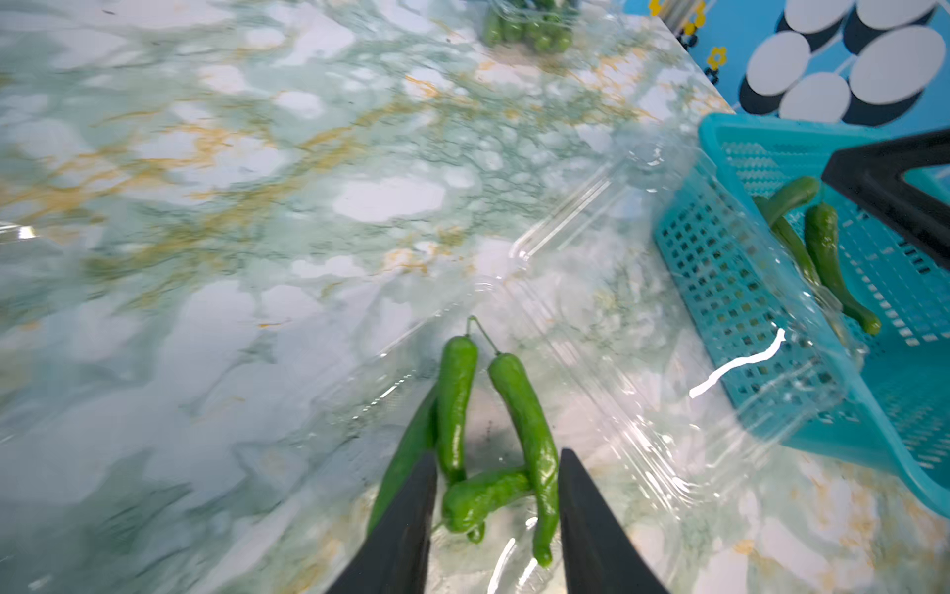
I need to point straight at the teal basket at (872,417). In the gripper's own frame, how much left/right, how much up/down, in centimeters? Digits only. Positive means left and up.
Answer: (-20, -6)
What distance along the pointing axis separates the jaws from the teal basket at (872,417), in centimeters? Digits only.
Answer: 6
